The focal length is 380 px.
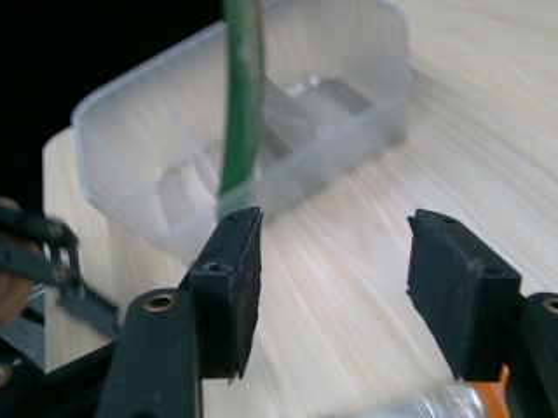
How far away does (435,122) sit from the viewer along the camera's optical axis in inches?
11.96

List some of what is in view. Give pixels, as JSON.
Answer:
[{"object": "bin", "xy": [349, 112]}]

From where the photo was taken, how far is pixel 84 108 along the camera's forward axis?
12.09 inches

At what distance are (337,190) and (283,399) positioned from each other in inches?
6.02

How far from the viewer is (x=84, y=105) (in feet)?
1.02

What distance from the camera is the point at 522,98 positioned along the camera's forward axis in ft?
0.94

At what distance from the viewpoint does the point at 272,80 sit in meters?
0.36

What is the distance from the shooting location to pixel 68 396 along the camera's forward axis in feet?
0.21

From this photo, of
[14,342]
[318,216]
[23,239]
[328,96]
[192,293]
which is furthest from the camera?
[14,342]

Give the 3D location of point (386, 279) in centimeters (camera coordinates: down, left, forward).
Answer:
(4.5, -6.8, 23.8)

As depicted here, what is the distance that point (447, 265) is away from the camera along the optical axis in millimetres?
80

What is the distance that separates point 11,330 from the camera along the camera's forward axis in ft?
4.10

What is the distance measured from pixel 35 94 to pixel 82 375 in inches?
38.29

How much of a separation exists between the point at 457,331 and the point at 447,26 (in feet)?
1.29

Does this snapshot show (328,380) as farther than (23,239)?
Yes

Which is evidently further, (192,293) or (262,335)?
(262,335)

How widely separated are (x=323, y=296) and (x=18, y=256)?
167mm

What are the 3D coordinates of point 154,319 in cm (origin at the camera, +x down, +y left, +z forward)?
(1.8, 2.1, 6.4)
